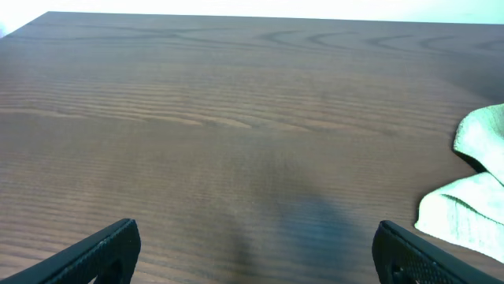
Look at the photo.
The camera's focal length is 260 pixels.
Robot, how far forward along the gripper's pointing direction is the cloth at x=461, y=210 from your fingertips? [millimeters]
Roughly 117mm.
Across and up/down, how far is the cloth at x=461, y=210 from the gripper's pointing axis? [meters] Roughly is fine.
Right by 0.20m and down by 0.09m.
